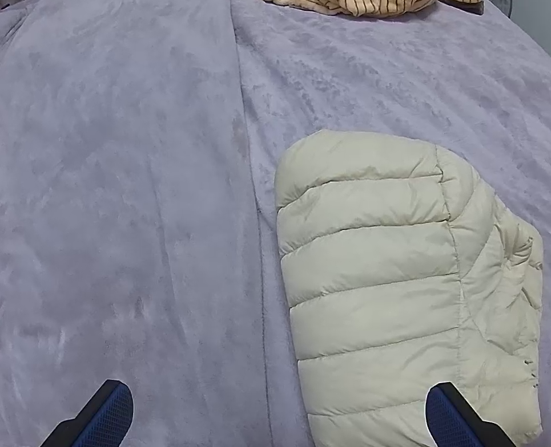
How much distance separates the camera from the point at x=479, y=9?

about 671 mm

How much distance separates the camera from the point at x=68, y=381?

about 304 mm

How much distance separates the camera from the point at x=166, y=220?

about 398 mm

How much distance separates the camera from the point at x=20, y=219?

about 408 mm

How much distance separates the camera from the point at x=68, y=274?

about 366 mm

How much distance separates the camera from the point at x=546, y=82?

about 511 mm

